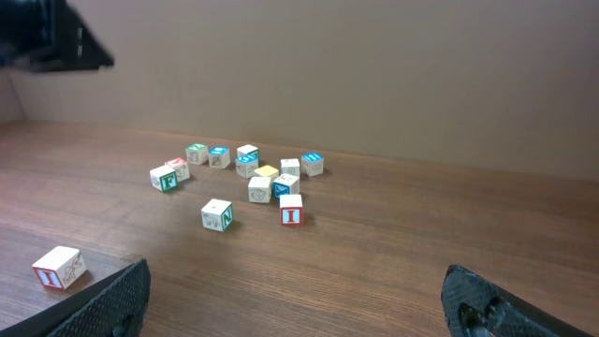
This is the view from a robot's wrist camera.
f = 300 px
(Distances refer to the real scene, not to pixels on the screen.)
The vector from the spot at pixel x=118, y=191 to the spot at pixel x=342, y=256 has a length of 377mm.
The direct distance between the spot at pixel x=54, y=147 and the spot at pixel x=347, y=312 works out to 720mm.
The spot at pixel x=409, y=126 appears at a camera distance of 575mm.
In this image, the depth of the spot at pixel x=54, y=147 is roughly 666mm.
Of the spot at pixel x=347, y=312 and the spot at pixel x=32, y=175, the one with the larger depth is the spot at pixel x=32, y=175.
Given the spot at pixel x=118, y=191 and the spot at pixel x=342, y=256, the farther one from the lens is the spot at pixel x=118, y=191.
